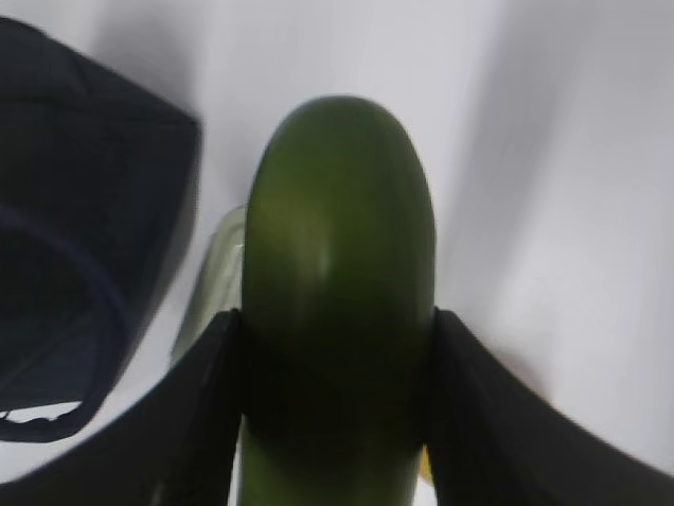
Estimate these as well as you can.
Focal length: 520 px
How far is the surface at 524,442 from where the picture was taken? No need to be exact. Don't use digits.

Three inches

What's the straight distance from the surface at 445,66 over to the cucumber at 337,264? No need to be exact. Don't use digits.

Ten inches

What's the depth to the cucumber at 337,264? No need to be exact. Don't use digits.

Four inches

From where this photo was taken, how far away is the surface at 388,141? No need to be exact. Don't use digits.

Four inches

